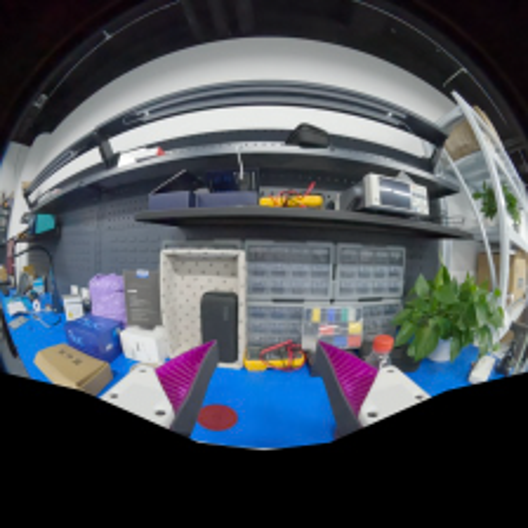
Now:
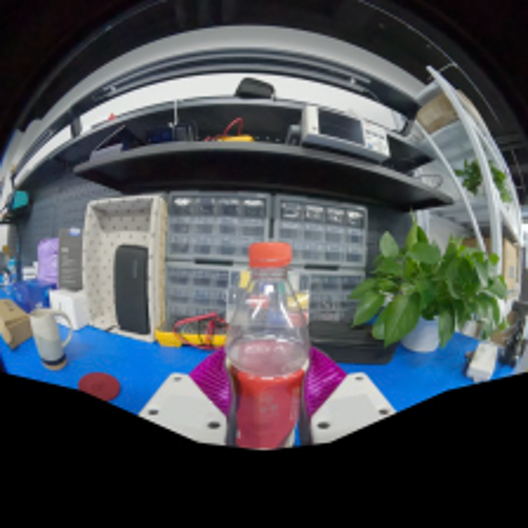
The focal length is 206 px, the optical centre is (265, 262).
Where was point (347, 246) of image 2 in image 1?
[389, 281]
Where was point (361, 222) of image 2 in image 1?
[401, 260]
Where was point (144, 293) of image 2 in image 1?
[234, 332]
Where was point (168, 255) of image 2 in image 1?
[248, 296]
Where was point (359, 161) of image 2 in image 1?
[405, 220]
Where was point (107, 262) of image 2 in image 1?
[184, 302]
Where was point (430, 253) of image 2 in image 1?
[449, 294]
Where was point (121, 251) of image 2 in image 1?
[208, 297]
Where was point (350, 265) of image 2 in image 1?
[390, 295]
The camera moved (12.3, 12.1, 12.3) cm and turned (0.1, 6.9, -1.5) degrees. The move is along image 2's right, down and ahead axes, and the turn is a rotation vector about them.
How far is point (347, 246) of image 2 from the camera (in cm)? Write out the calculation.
Match in image 1: (389, 281)
Lens distortion: too large to triangulate
Estimated depth ~ 54.5 cm
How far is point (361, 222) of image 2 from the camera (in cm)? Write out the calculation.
Match in image 1: (401, 260)
Lens distortion: too large to triangulate
Estimated depth ~ 54.3 cm
